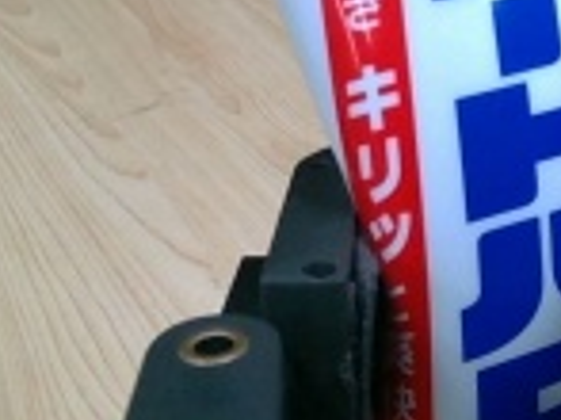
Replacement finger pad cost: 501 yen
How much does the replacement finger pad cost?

The replacement finger pad costs 501 yen.

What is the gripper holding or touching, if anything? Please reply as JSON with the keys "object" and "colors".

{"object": "package with Japanese lettering", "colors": ["white", "red", "blue"]}

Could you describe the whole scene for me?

A dark gripper part with a brass-colored ring around a hole sits at the bottom of the view, right up against a white package. The package has a red stripe with white Japanese characters and large blue lettering. Behind them is a pale surface with a wood-grain pattern.

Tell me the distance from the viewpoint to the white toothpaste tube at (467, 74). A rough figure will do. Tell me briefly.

8 centimetres, roughly.

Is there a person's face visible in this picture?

No, there is no face visible in the picture.

